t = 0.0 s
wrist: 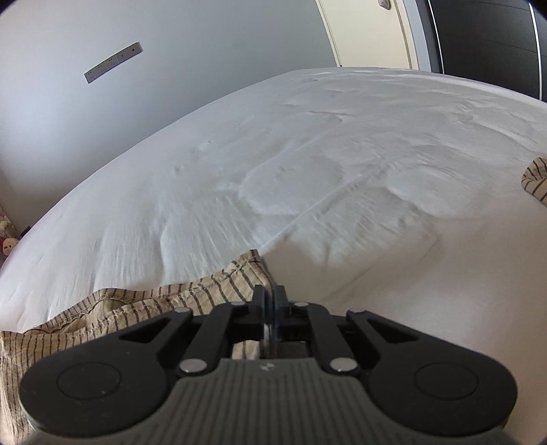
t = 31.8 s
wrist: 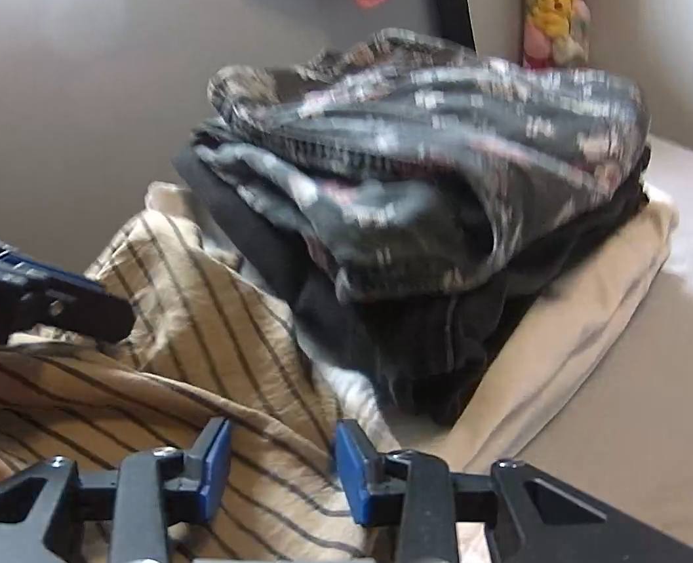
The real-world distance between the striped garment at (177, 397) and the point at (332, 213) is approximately seven centimetres.
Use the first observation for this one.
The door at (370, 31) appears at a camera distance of one hundred twenty-eight centimetres.
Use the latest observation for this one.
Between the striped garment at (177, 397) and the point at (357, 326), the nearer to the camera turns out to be the striped garment at (177, 397).
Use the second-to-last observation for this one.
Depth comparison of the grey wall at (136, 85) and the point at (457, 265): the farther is the grey wall at (136, 85).
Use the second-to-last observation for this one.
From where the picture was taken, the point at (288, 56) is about one hundred sixty-four centimetres away.
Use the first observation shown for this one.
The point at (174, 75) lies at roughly one hundred thirty-seven centimetres from the camera.
